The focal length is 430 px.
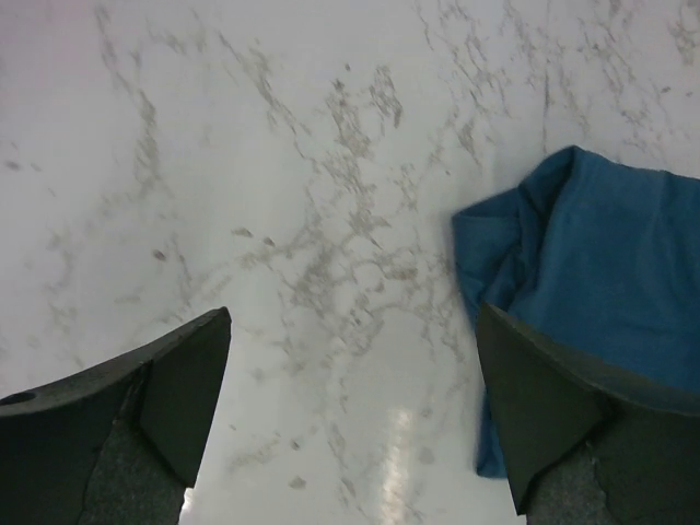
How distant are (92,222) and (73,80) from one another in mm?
119

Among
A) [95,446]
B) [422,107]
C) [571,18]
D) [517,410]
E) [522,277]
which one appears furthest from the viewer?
[571,18]

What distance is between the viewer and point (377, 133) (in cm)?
35.9

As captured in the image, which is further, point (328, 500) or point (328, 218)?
point (328, 218)

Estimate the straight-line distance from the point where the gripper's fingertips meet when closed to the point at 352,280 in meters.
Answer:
0.18

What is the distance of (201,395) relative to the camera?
0.398ft

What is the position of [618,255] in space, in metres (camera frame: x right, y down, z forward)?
(0.193, -0.006, 0.313)

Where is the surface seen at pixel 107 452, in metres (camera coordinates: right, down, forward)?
(-0.045, 0.034, 0.076)

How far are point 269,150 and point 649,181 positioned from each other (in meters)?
0.29

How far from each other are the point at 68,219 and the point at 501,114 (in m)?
0.36

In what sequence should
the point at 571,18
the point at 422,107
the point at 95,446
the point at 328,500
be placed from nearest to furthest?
the point at 95,446 < the point at 328,500 < the point at 422,107 < the point at 571,18

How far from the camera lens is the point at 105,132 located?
12.88 inches

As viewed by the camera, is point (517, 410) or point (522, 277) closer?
point (517, 410)

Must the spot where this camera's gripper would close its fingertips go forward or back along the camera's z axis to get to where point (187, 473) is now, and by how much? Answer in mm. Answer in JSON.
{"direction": "back", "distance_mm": 38}

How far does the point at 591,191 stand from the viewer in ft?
0.96

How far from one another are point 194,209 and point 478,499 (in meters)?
0.30

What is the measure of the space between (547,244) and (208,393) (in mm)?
249

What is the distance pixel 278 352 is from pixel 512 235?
0.20m

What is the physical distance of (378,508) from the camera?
298 mm

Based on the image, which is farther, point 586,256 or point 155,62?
point 155,62

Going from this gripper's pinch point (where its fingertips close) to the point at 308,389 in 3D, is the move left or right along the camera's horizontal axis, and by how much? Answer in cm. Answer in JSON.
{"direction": "left", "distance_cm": 3.2}

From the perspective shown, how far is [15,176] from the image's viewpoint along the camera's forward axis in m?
0.31

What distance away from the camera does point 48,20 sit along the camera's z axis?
1.113ft

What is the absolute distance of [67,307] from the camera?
0.30 meters

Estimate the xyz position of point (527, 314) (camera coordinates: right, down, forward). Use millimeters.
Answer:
(121, 35, 302)

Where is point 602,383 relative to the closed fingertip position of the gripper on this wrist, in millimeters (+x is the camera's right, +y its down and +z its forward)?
(49, 4, -68)

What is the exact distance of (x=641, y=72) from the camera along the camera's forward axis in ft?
1.36
